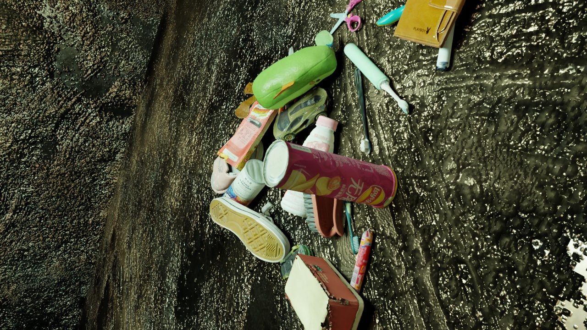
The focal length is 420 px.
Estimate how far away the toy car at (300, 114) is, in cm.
89.6
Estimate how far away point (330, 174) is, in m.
0.609
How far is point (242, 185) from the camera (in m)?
1.027
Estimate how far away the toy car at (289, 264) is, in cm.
83.4
